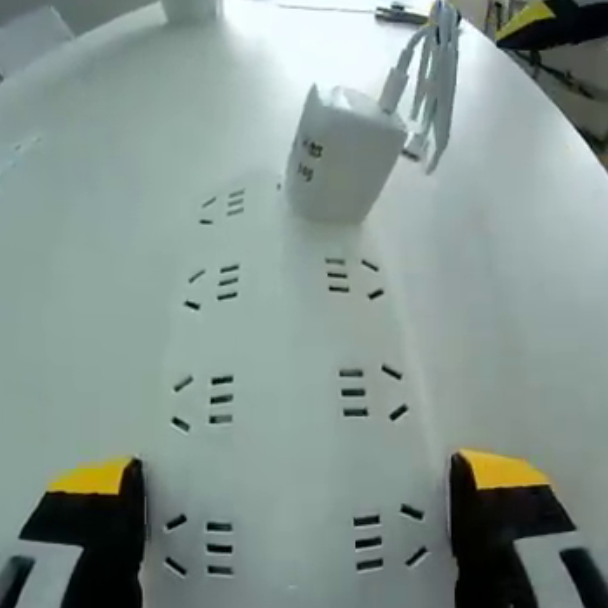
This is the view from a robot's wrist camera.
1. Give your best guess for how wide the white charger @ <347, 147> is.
3.7 cm.
